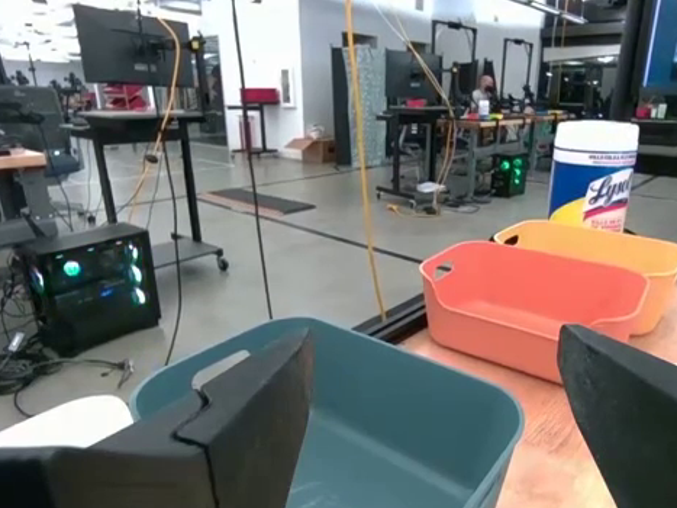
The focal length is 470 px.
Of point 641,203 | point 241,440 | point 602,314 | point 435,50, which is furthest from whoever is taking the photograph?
point 435,50

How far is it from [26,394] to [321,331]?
5.782 feet

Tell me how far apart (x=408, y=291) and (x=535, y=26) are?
3875 millimetres

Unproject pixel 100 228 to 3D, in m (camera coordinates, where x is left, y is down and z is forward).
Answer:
(0.979, -0.104, 2.061)

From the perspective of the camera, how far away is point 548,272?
0.503 m

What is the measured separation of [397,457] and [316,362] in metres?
0.092

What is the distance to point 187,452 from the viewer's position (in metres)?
0.058

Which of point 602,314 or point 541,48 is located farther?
point 541,48

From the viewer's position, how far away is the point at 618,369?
77 millimetres

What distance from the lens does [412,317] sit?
0.486m

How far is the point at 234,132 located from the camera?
5127mm

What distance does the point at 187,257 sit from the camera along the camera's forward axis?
2509mm

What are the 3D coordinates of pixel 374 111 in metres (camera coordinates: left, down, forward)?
(-0.345, -1.317, 4.340)

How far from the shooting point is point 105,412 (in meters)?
0.365

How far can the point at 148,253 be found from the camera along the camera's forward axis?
80.84 inches

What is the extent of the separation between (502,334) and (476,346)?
0.109 feet

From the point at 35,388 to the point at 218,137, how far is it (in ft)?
13.075

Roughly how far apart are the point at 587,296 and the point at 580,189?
186mm

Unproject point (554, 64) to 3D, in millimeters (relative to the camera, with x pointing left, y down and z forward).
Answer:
(-2210, -1937, 4590)

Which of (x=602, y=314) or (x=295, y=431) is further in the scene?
(x=602, y=314)

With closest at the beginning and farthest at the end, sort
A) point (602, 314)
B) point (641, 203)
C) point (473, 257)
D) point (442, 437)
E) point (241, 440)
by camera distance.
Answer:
point (241, 440), point (442, 437), point (602, 314), point (473, 257), point (641, 203)

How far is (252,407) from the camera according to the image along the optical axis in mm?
73
